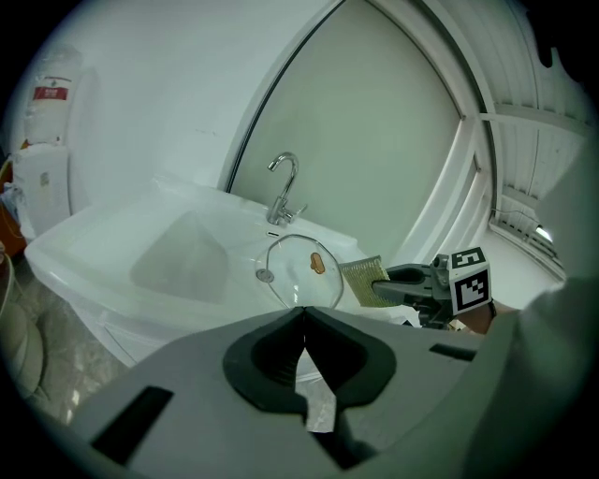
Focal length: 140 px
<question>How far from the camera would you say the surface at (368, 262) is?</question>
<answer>23 cm</answer>
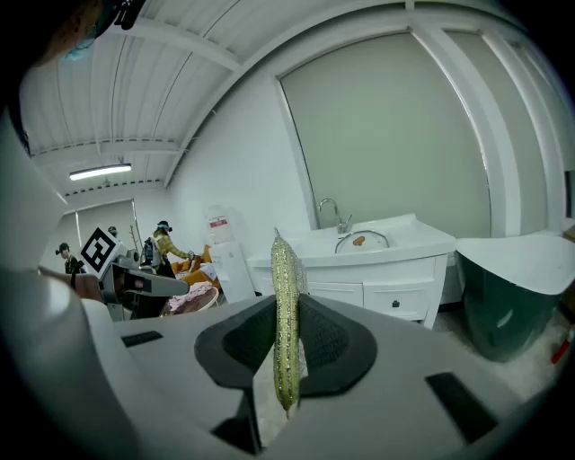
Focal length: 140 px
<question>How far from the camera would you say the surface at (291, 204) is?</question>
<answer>117 cm</answer>
